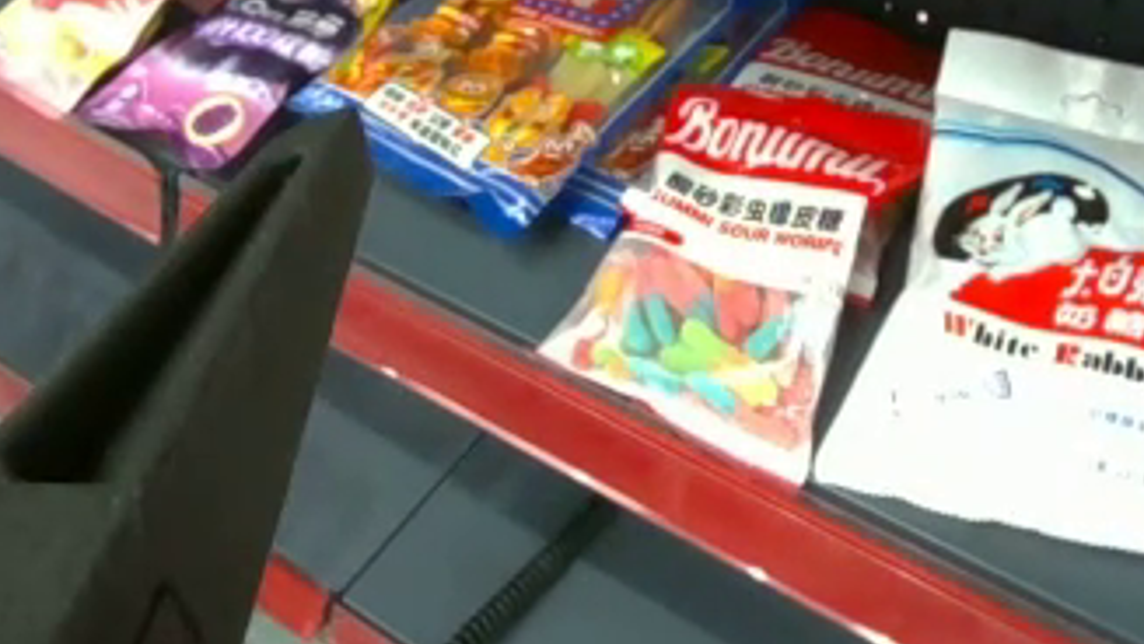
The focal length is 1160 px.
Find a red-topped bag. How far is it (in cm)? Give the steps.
Position in the image: (701, 323)
Edges: (626, 215), (842, 296)
Span in pixels = √((842 − 626)² + (296 − 215)²) = 231 px
Physical span ≈ 10.3 cm
Depth = focal length × physical span / span in pixels = 1160 × 10.3 / 231 = 51.7 cm
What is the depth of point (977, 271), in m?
0.469
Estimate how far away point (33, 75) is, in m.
0.651
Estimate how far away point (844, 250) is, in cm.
48.3
